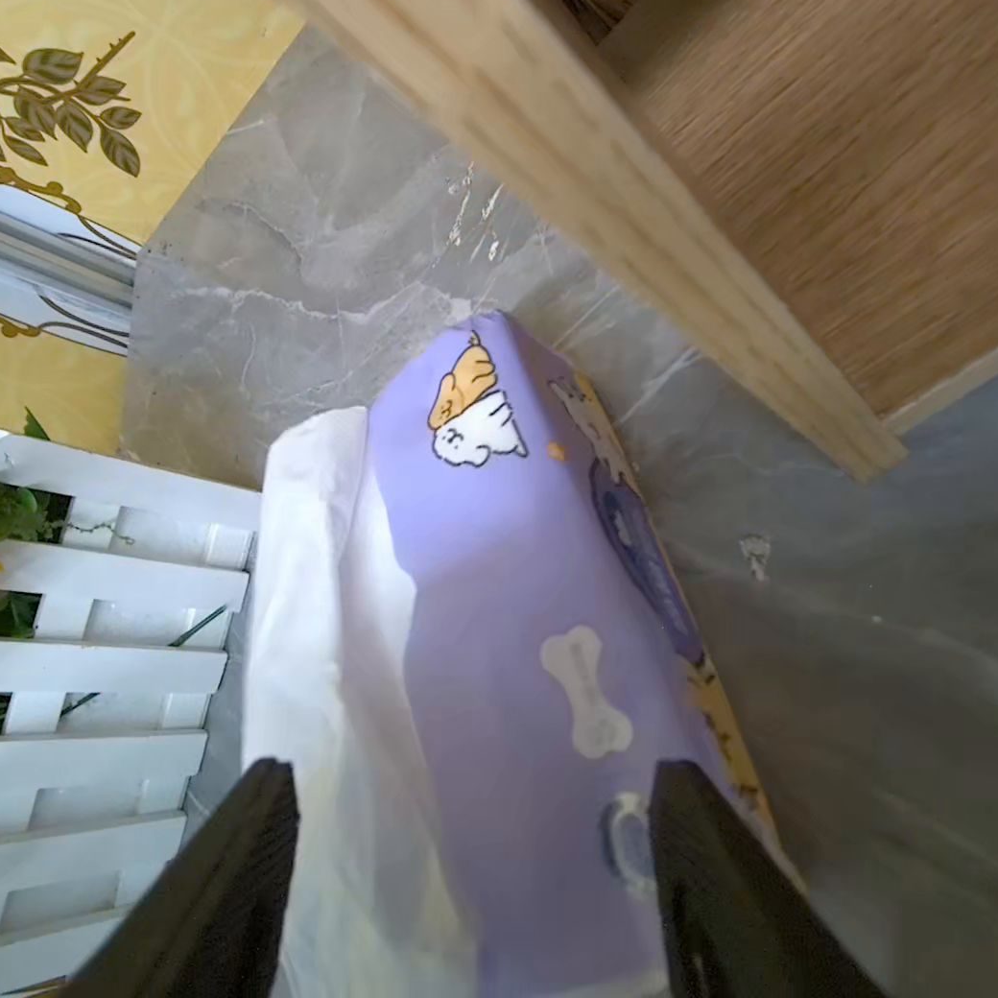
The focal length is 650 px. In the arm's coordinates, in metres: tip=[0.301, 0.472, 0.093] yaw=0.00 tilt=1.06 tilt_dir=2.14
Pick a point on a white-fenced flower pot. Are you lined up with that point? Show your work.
White-fenced flower pot: at (79, 645)
Going straight down, the gripper lands at: (568, 779)
Offset right in the picture ≈ -0.237 m
Offset up in the picture ≈ 0.027 m
Picture right, in the arm's axes = (cos(yaw), sin(yaw)) = (cos(0.00), sin(0.00)) = (1.000, 0.000)
Picture up, in the arm's axes = (-sin(yaw), cos(yaw)) = (0.000, 1.000)
Move = offset right * picture right + offset up * picture up = -0.237 * (1.000, 0.000) + 0.027 * (0.000, 1.000) = (-0.237, 0.027) m
Goal = tip + move = (0.301, 0.472) + (-0.237, 0.027) = (0.064, 0.499) m
Length of the move = sqrt((-0.237)^2 + 0.027^2) = 0.239 m
Lined up (within 0.02 m)? 0.239 >= 0.02, so no
